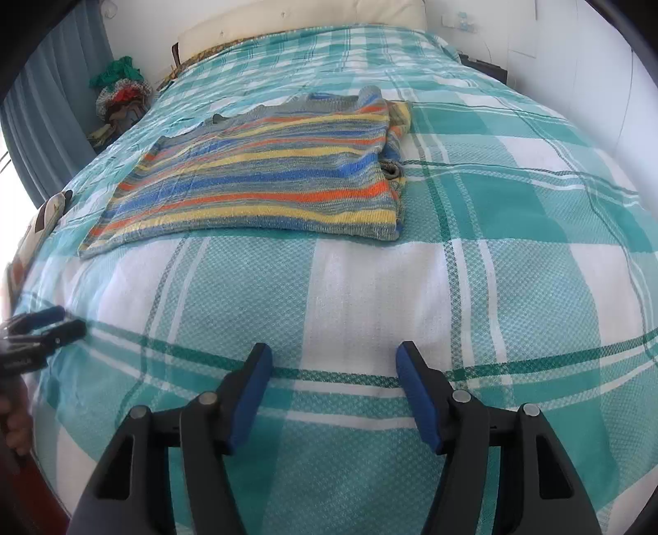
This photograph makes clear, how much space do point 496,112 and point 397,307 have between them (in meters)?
0.339

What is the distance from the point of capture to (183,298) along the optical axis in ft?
0.447

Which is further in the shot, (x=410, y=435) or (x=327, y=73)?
(x=327, y=73)

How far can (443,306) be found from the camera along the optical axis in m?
0.109

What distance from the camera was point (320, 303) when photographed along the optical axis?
0.124 meters

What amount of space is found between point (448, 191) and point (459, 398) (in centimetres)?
13.5

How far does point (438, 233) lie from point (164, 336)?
0.169 m

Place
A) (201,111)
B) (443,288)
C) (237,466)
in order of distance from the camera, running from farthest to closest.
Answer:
(201,111) → (443,288) → (237,466)

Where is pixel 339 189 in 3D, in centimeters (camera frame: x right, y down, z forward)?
(0.4, -6.1, 16.0)

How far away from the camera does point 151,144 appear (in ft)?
1.255

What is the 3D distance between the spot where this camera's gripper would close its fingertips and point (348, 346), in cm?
2.0

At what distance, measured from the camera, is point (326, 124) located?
8.72 inches

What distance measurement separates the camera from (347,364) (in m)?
0.108

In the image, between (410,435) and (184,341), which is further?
(184,341)

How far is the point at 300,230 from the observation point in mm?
151

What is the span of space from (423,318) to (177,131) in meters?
0.562

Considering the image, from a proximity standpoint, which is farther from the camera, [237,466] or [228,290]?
[228,290]

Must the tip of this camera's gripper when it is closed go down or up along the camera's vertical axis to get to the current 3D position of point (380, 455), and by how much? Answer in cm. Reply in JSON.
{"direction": "down", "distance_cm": 3.1}

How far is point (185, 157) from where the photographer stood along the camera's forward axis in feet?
0.801

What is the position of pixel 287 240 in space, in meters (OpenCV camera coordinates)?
(-0.027, -0.025, 0.148)

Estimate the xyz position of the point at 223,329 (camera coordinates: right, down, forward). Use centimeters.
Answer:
(-5.6, 2.4, 12.2)

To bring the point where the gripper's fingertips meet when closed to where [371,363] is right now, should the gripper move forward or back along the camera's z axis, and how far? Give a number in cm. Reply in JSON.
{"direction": "back", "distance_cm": 2.3}

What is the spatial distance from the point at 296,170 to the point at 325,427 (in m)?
0.171

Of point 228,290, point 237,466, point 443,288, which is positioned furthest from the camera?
point 228,290

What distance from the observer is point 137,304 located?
140mm

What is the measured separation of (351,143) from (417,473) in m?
0.227

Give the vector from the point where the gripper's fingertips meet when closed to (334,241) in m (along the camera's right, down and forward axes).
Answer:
(-0.001, -0.060, 0.014)
